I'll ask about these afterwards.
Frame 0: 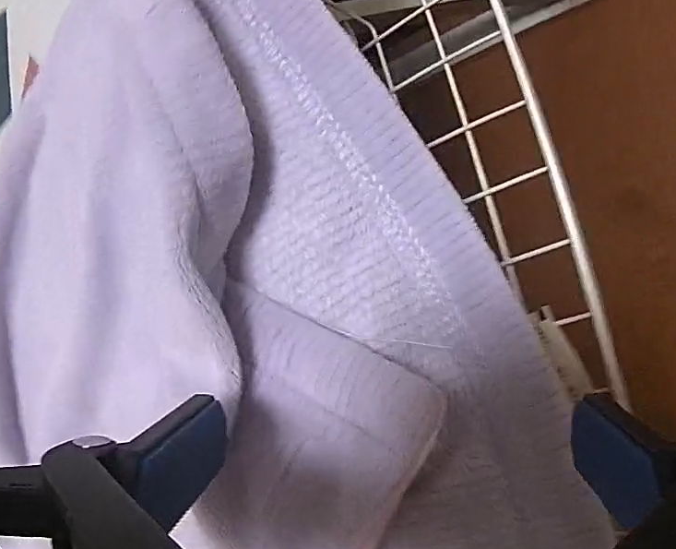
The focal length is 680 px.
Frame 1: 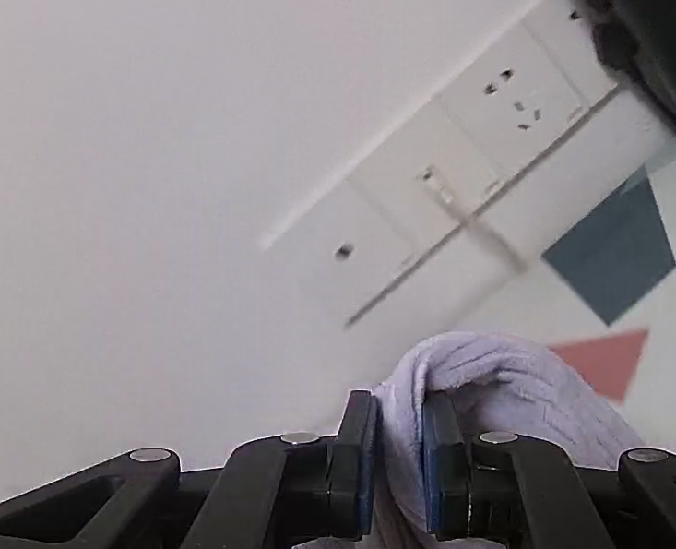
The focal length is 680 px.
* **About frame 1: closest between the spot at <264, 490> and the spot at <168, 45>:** the spot at <264, 490>
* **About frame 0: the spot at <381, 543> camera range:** 17.8 cm
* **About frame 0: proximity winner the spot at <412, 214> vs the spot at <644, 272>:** the spot at <412, 214>
